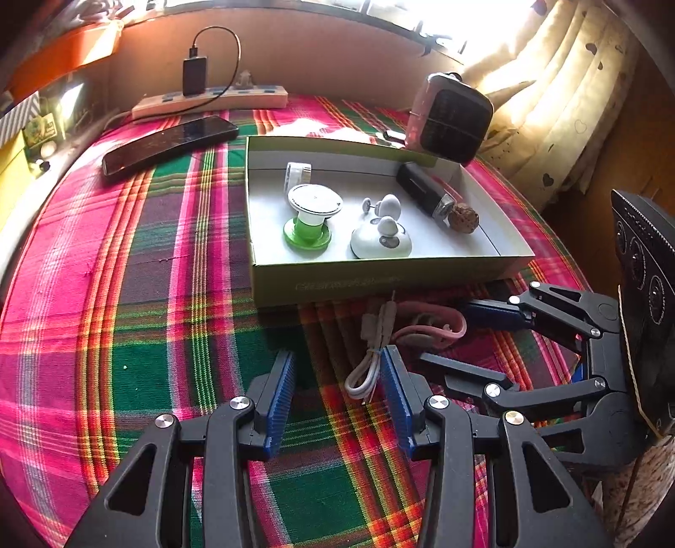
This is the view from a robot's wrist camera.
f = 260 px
### camera to the plaid tabletop at (147, 337) distance pls
Report lengths in centimetres.
11.2

### Estimate how far from the lens the surface at (491, 172) is. Report lengths in centimetres.
42.1

### The green box at (379, 278) and the surface at (491, 412): which one is nearer to the camera?
surface at (491, 412)

### For this image, determine the depth of the surface at (228, 186). Report lengths in centimetres.
19.4

### Between the plaid tabletop at (147, 337) and the green box at (379, 278), what's the distance? Report lengths in centimetres.
13.4

### What's the camera's distance to the surface at (541, 295)? Report lengths in centimetres.
13.9

### Could you estimate how far the surface at (543, 378) is from the camera? Report lengths in centimetres.
15.9

